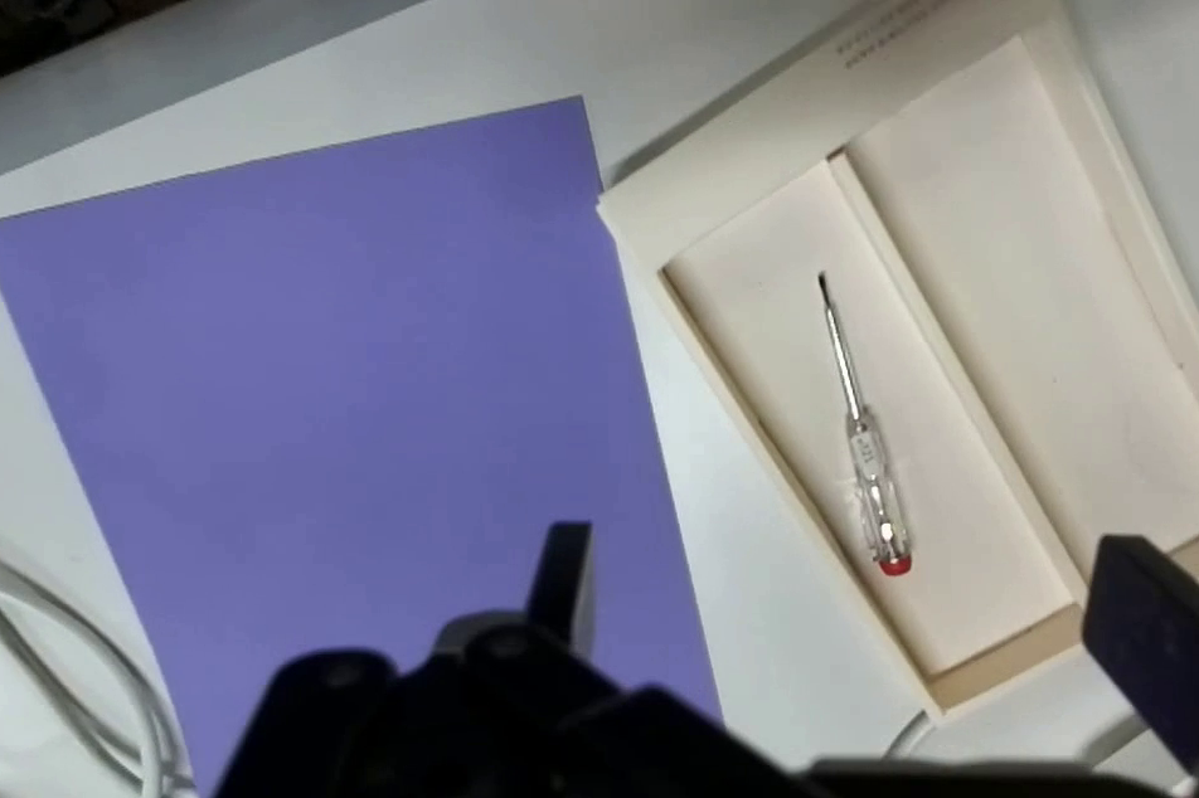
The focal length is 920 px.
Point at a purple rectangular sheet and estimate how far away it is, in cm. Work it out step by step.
Pixel: (324, 322)
Opposite edges: (100, 524), (647, 400)
Apparent size = √((647 - 100)² + (524 - 400)²) = 561 px
Real size ≈ 25.7 cm
Distance from the camera = focal length · real size / apparent size = 920 · 25.7 / 561 = 42.1 cm
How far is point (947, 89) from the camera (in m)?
0.371
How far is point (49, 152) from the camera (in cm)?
37.6
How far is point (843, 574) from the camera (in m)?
0.417
